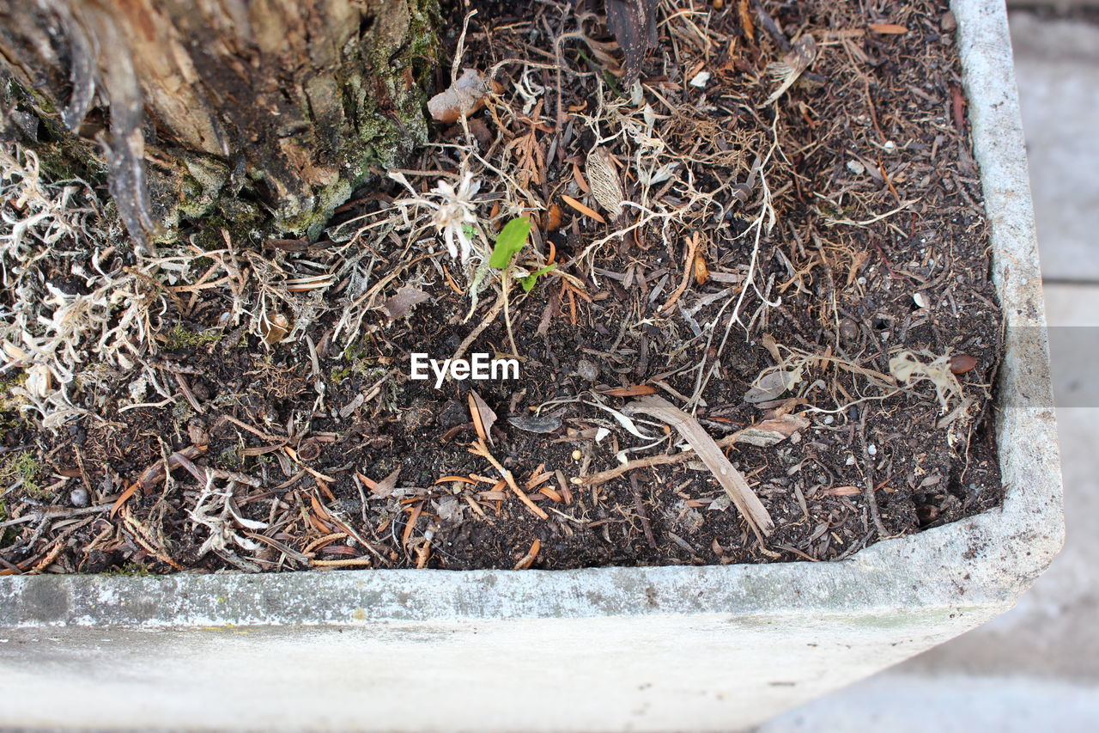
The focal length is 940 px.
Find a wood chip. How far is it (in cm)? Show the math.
Location: (710, 461)
Edge pixels: (651, 395), (774, 529)
Span in the image = √((774 - 651)² + (529 - 395)²) = 182 px
Physical span ≈ 7.0 cm
Depth = focal length · physical span / span in the image = 940 · 7.0 / 182 = 36.2 cm
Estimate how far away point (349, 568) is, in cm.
35.4
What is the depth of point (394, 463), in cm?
36.3
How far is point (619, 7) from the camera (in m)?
0.369
